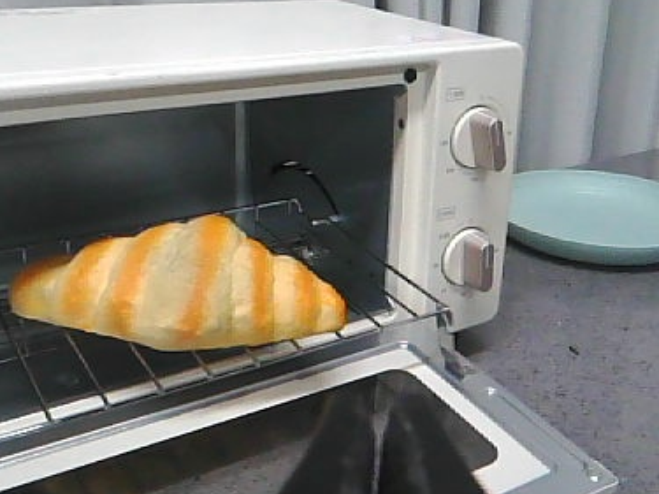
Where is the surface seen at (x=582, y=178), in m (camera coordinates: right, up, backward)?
(0.246, 0.067, -0.828)

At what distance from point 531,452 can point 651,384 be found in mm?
158

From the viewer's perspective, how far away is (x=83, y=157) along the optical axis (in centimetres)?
54.6

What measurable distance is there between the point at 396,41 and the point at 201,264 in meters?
0.154

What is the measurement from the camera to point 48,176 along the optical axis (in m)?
0.541

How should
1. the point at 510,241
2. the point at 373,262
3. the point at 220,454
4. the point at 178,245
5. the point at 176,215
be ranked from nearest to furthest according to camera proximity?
the point at 178,245, the point at 220,454, the point at 373,262, the point at 176,215, the point at 510,241

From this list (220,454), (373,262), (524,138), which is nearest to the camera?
(220,454)

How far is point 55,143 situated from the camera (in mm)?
533

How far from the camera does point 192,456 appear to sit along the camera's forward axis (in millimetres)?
464

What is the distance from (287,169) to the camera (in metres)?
0.579

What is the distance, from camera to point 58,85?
351 millimetres

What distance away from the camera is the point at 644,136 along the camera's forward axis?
983 millimetres

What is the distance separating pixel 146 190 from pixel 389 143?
0.178 metres

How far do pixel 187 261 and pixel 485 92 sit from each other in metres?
0.186

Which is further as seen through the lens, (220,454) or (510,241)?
(510,241)

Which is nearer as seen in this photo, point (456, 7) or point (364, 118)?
point (364, 118)

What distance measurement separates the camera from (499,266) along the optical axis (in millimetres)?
513

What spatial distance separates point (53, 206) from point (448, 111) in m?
0.258

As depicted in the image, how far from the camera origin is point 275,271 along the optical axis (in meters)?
0.404

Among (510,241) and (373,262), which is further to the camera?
(510,241)

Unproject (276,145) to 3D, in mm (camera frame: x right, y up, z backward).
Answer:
(-35, 69, -582)

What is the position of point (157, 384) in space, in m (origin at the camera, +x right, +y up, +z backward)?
(-0.084, -0.067, -0.435)

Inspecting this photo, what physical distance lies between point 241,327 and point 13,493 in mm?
118
